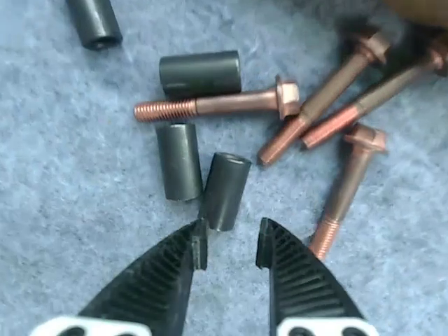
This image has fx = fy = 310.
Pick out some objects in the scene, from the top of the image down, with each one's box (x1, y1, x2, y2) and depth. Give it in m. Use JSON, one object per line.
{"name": "black metal cylinder", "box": [66, 0, 122, 50], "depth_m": 0.131}
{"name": "copper hex bolt", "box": [258, 28, 390, 165], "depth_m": 0.128}
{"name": "copper hex bolt", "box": [302, 34, 448, 149], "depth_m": 0.130}
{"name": "black metal cylinder", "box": [159, 50, 241, 99], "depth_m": 0.132}
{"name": "copper hex bolt", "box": [134, 76, 300, 122], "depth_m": 0.131}
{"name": "copper hex bolt", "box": [309, 124, 386, 260], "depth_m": 0.134}
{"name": "black metal cylinder", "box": [156, 124, 203, 201], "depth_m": 0.140}
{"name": "black metal cylinder", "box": [199, 153, 251, 231], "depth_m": 0.138}

